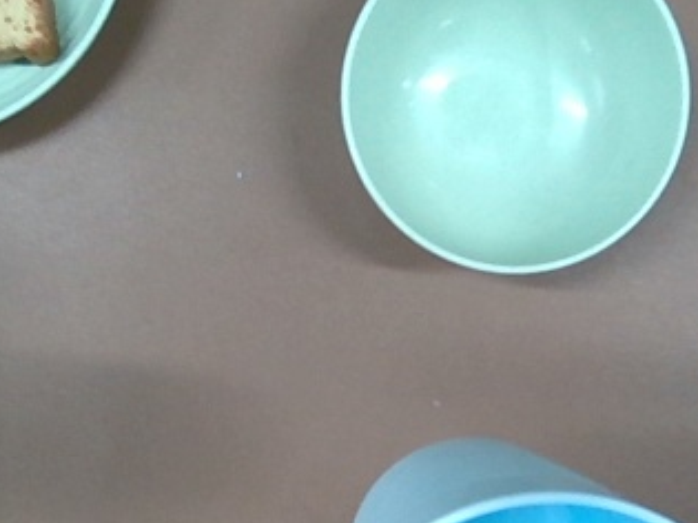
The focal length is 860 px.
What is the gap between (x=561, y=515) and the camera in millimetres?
197

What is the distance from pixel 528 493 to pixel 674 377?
0.949 feet

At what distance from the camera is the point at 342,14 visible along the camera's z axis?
391 millimetres

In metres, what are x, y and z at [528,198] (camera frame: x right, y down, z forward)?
(0.078, -0.027, 0.377)

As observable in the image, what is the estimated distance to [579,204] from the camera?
0.362 metres

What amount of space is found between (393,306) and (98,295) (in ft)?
0.434

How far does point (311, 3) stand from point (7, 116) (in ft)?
0.449

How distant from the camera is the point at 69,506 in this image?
15.33 inches

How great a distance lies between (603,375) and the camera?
389mm

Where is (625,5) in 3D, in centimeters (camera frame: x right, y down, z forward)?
(10.9, -10.0, 34.6)

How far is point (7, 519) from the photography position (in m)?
0.389

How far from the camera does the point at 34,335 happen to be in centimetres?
39.0

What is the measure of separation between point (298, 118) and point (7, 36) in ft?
0.402

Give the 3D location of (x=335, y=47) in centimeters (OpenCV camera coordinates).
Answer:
(-0.5, -9.3, 39.1)

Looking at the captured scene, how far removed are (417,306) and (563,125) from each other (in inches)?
4.02

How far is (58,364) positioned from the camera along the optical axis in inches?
15.36

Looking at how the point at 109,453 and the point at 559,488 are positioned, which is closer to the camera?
the point at 559,488

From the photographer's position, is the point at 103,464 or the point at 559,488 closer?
the point at 559,488

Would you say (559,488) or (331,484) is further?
(331,484)

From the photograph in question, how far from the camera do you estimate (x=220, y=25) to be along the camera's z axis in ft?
1.284

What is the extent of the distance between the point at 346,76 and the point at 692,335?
7.76 inches
